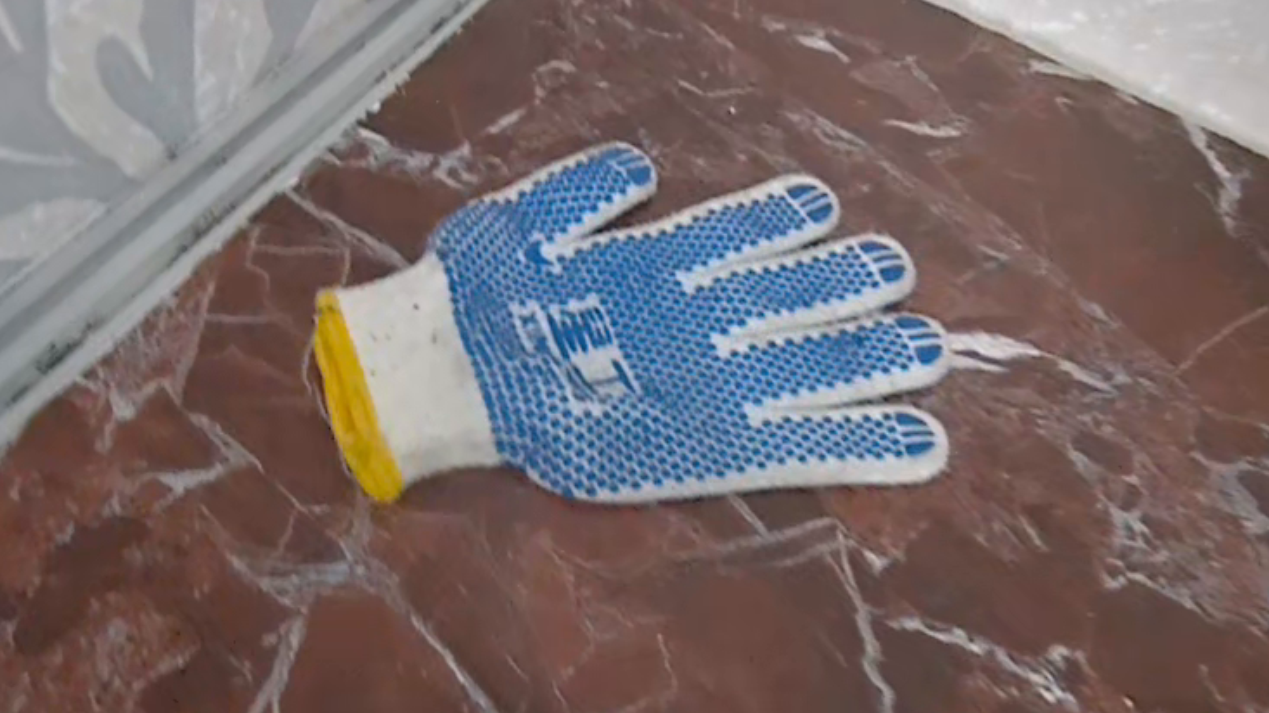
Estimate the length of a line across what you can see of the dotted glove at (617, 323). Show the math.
Actual size ≈ 21.2 cm
Edges: (315, 329), (923, 318)
Size in the image = sqrt((923 - 315)^2 + (329 - 318)^2) = 608 px
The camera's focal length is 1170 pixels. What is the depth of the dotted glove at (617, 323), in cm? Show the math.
Depth = focal length * actual size / size in the image = 1170 * 21.2 / 608 = 40.8 cm
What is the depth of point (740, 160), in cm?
46.2
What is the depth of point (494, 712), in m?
0.317
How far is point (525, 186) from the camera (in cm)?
43.0
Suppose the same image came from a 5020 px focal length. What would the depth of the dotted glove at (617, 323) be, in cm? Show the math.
Depth = focal length * actual size / size in the image = 5020 * 21.2 / 608 = 175.0 cm
